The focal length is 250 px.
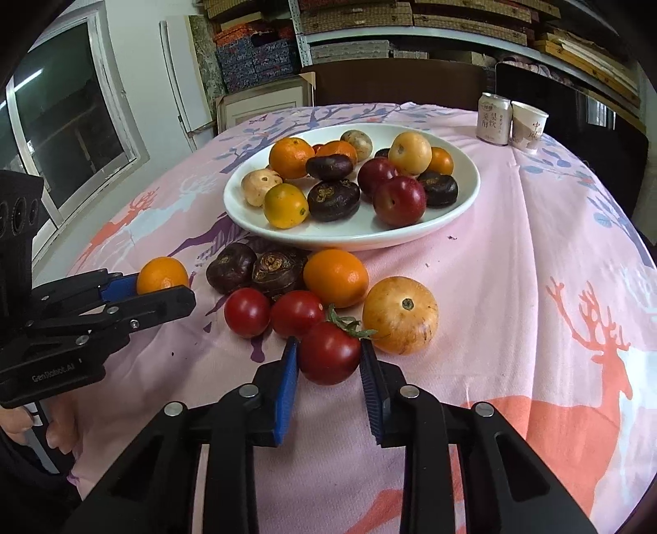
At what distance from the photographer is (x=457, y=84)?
0.765 meters

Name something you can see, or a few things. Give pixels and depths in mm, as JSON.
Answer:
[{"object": "yellow fruit", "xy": [400, 314], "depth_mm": 121}]

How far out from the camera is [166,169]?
110.6 cm

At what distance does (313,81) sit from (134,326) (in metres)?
1.323

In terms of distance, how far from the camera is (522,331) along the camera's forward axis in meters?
0.122

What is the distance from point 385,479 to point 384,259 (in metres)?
0.143

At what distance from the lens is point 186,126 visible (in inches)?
43.66

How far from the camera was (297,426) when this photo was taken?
0.114 meters

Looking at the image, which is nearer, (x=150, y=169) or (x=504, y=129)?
(x=504, y=129)

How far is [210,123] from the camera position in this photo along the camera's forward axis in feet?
4.083

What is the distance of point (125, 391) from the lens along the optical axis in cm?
13.2

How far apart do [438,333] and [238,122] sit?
154.6 cm

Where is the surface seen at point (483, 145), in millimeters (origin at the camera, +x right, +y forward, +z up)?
(257, 324, 225)

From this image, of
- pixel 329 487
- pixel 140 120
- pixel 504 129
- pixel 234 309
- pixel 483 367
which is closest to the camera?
pixel 329 487

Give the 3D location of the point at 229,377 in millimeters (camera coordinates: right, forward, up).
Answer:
(-62, 138, -59)

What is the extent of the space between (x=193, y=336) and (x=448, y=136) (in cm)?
46.1

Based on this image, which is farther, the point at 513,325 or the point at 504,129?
the point at 504,129

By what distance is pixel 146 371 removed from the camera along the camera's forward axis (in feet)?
0.469
